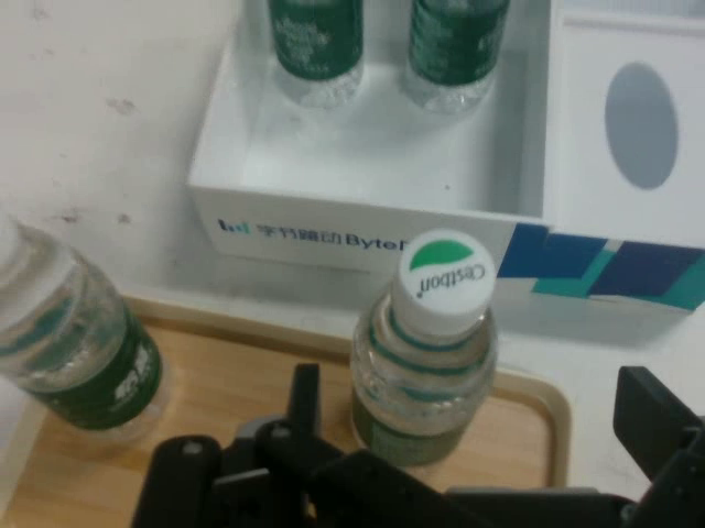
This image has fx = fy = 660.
Comparing how far point (x=133, y=383) and point (x=551, y=409) are from the camera, the farther is point (x=551, y=409).
Taking depth into account, point (x=586, y=175) and point (x=133, y=383) are 10.3 inches apart.
Between point (x=29, y=334) and point (x=616, y=439), the one that lies farther from the camera is point (x=616, y=439).
Point (x=160, y=329) has a depth from the camera of 16.1 inches.
